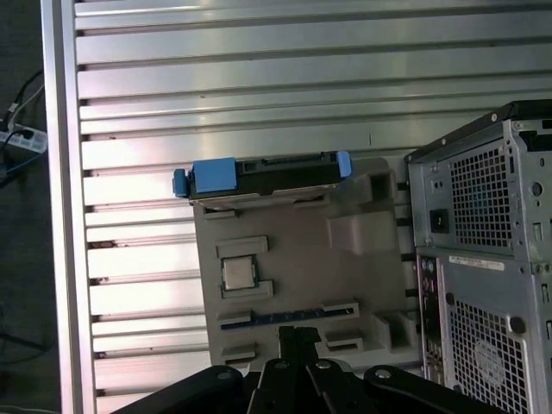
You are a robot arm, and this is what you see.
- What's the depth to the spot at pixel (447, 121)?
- 0.387 m
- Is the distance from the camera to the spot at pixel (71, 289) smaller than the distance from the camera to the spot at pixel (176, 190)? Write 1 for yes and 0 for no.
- 0
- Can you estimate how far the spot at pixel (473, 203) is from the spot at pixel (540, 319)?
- 0.107 m
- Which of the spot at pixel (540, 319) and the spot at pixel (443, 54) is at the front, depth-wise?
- the spot at pixel (540, 319)
